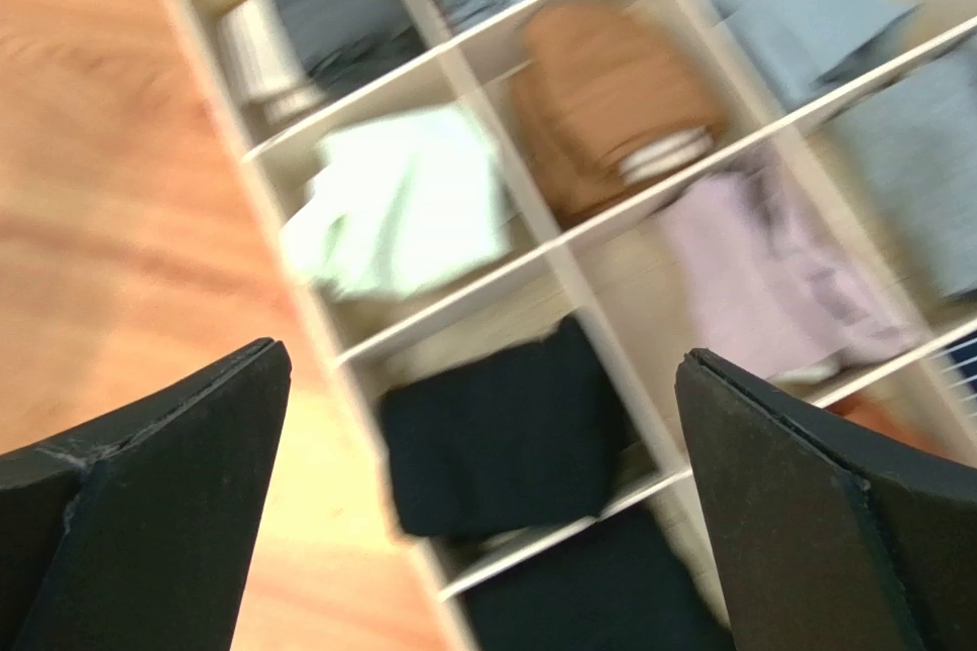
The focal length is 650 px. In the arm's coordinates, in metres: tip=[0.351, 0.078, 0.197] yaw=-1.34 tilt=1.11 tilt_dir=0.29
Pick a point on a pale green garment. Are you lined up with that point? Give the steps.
Pale green garment: pixel (397, 228)
Going straight down, the gripper lands at: (525, 393)
Gap right in the picture ≈ -0.056 m
Gap up in the picture ≈ 0.074 m
Picture right, in the arm's axes = (cos(yaw), sin(yaw)) = (cos(-1.34), sin(-1.34)) = (0.229, -0.973)
Picture up, in the arm's axes = (-sin(yaw), cos(yaw)) = (0.973, 0.229)
Move = gap right * picture right + gap up * picture up = -0.056 * (0.229, -0.973) + 0.074 * (0.973, 0.229) = (0.059, 0.071) m
Target = tip + move = (0.351, 0.078) + (0.059, 0.071) = (0.410, 0.149) m
Length of the move = sqrt(0.059^2 + 0.071^2) = 0.092 m
Lined up (within 0.02 m)? 0.092 >= 0.02, so no
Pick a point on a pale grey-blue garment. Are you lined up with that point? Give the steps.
Pale grey-blue garment: pixel (957, 139)
Going straight down, the gripper lands at: (525, 393)
Gap right in the picture ≈ 0.186 m
Gap up in the picture ≈ 0.105 m
Picture right, in the arm's axes = (cos(yaw), sin(yaw)) = (cos(-1.34), sin(-1.34)) = (0.229, -0.973)
Picture up, in the arm's axes = (-sin(yaw), cos(yaw)) = (0.973, 0.229)
Move = gap right * picture right + gap up * picture up = 0.186 * (0.229, -0.973) + 0.105 * (0.973, 0.229) = (0.145, -0.157) m
Target = tip + move = (0.351, 0.078) + (0.145, -0.157) = (0.496, -0.079) m
Length of the move = sqrt(0.145^2 + (-0.157)^2) = 0.214 m
Lined up (within 0.02 m)? 0.214 >= 0.02, so no
